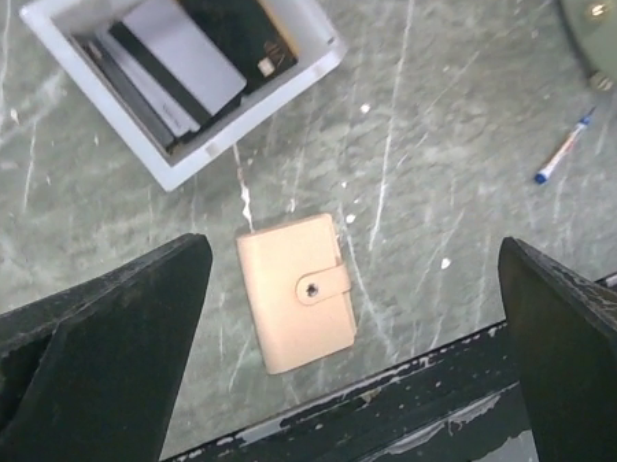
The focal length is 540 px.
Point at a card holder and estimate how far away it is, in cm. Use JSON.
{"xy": [298, 283], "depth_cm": 40.4}
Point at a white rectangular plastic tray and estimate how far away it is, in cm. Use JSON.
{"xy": [81, 4], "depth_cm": 29.4}
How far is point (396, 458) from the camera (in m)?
0.456
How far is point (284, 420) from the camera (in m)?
0.413
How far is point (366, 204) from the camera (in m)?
0.459
